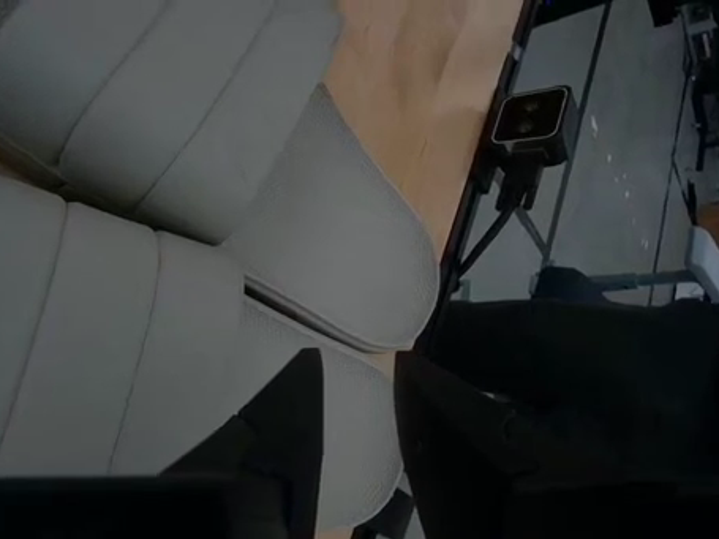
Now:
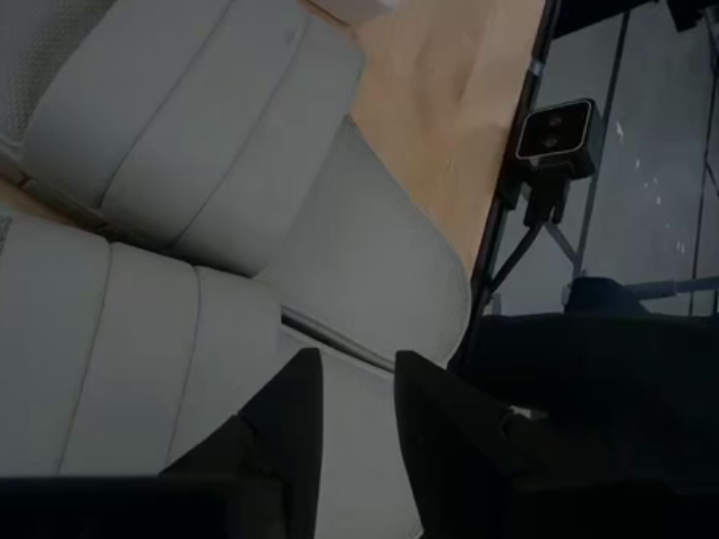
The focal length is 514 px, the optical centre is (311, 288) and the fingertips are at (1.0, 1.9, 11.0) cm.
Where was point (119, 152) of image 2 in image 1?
[78, 106]
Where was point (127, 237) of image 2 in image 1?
[85, 198]
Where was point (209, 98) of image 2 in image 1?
[176, 54]
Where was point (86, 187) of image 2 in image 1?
[42, 142]
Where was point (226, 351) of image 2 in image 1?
[186, 321]
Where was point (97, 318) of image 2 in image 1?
[48, 282]
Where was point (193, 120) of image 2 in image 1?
[159, 77]
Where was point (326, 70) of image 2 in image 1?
[301, 33]
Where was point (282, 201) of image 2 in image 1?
[249, 167]
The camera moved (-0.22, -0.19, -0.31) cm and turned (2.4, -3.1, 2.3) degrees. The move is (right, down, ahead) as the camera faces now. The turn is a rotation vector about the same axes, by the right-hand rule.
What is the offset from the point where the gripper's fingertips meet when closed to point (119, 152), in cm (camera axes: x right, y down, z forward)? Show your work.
Same point in image 1: (78, 106)
Lens distortion: small, but there's too little parallax to triangulate reliably
Estimated depth ≈ 13.3 cm
Right of the camera = (x - centre x) * depth / focal length = (119 - 311) * 13.3 / 514 = -5.0 cm
Down from the camera = (y - centre y) * depth / focal length = (152 - 288) * 13.3 / 514 = -3.5 cm
From the fingertips = (right, down, depth) - fingertips = (-5.0, -3.5, 13.3) - (1.0, 1.9, 11.0) = (-6.0, -5.4, 2.3) cm
Is that point where the fingertips would close? no
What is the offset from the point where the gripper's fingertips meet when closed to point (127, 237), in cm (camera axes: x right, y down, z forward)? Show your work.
Same point in image 1: (85, 198)
Lens distortion: small, but there's too little parallax to triangulate reliably
Estimated depth ≈ 15.4 cm
Right of the camera = (x - centre x) * depth / focal length = (127 - 311) * 15.4 / 514 = -5.5 cm
Down from the camera = (y - centre y) * depth / focal length = (237 - 288) * 15.4 / 514 = -1.5 cm
From the fingertips = (right, down, depth) - fingertips = (-5.5, -1.5, 15.4) - (1.0, 1.9, 11.0) = (-6.5, -3.4, 4.4) cm
Is that point where the fingertips would close? no
